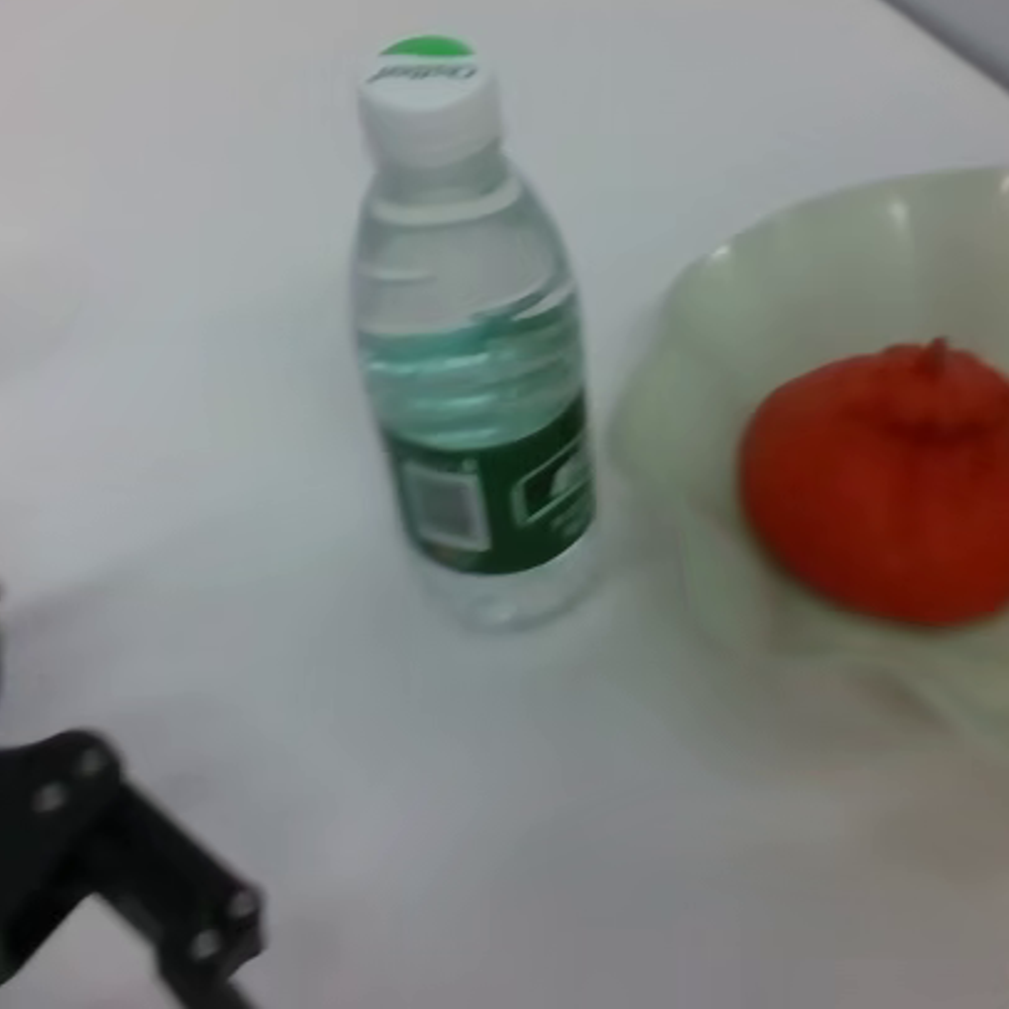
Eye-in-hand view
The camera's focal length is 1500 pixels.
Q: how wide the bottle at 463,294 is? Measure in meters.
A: About 0.056 meters
